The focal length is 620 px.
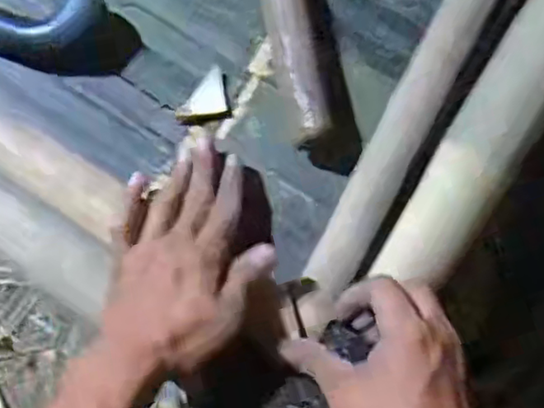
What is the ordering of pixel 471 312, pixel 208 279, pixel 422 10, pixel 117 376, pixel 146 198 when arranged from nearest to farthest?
pixel 117 376 → pixel 208 279 → pixel 146 198 → pixel 422 10 → pixel 471 312

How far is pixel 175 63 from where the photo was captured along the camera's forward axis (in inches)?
19.52

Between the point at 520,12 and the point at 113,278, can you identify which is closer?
the point at 113,278

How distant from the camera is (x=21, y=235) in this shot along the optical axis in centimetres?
45.8

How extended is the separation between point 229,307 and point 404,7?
28.3 centimetres

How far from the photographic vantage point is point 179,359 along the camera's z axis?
0.38m

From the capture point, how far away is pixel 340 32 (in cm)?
50.9

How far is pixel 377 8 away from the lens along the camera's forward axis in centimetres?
51.9

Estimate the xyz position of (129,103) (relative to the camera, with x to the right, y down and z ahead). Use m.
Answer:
(-0.114, -0.080, 0.488)

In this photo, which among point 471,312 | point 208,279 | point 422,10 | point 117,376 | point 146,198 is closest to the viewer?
point 117,376

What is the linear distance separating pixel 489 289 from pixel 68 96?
1.608 ft

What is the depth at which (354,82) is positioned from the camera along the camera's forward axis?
1.648 ft

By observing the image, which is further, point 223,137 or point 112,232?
point 223,137

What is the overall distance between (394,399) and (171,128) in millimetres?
257

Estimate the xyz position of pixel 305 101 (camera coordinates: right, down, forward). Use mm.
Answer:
(24, -77, 480)

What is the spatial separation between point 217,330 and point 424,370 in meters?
0.12

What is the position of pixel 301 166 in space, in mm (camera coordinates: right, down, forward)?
(21, -28, 479)

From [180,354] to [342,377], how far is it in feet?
0.34

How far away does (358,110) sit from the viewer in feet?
1.63

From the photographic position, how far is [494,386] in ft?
2.27

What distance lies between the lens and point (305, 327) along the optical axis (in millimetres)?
449

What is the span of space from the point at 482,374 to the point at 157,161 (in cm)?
44.4

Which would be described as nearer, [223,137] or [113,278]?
[113,278]
